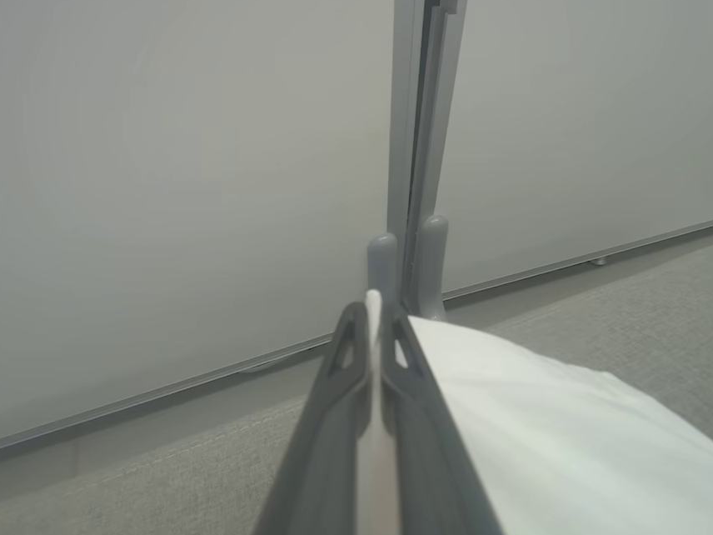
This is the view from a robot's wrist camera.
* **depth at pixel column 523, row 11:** 0.414 m
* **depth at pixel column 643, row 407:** 0.194 m
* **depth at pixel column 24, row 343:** 0.418 m
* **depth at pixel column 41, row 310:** 0.403 m
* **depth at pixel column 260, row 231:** 0.449 m
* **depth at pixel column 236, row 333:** 0.533 m
